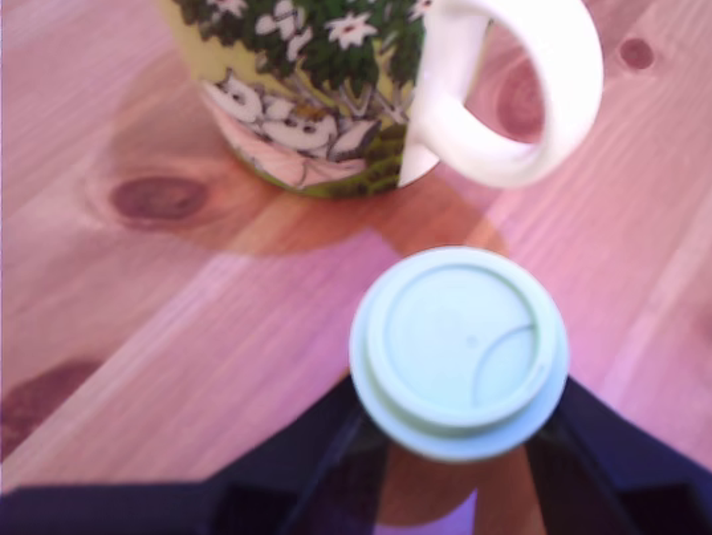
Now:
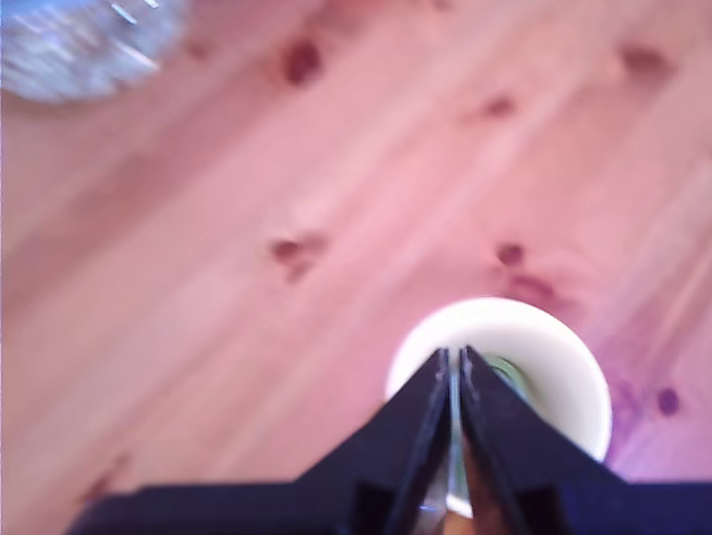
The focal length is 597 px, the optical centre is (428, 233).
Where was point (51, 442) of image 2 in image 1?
out of view
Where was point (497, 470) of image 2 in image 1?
on the gripper
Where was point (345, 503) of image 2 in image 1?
on the gripper
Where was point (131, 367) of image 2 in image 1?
out of view
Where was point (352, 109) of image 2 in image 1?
out of view
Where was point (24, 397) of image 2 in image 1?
out of view
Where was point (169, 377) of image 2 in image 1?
out of view
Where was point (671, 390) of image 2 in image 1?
[639, 40]
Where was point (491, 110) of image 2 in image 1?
out of view
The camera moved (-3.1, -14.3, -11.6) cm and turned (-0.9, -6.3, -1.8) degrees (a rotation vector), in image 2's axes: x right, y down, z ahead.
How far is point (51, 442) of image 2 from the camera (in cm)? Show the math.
Match in image 1: out of view, so can't triangulate
Depth by eye: about 29.1 cm
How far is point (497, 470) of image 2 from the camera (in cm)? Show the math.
Match in image 1: it moves with the camera, so can't triangulate
Depth by eye: about 8.0 cm
